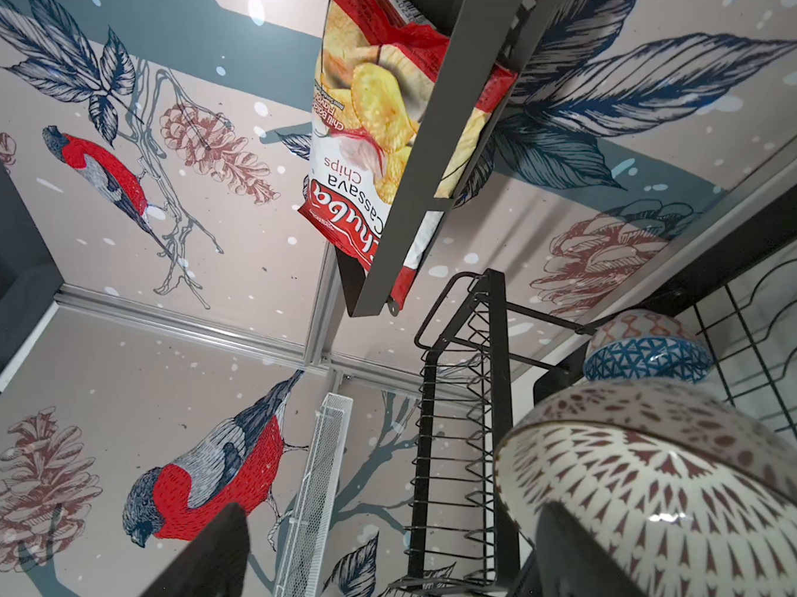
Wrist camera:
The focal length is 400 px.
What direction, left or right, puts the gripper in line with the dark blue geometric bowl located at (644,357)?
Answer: right
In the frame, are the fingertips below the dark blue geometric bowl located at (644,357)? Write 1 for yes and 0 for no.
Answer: 1
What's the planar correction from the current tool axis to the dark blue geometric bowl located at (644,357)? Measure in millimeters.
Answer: right 246mm / down 136mm
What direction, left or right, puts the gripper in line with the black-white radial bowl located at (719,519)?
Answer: right
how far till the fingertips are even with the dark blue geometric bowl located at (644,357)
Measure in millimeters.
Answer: approx. 253mm
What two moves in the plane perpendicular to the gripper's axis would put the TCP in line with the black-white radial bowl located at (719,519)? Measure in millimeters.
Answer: right 136mm / down 63mm
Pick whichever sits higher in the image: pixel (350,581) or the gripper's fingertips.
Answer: the gripper's fingertips
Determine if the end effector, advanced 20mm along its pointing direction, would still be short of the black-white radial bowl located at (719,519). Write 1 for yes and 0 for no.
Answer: 1
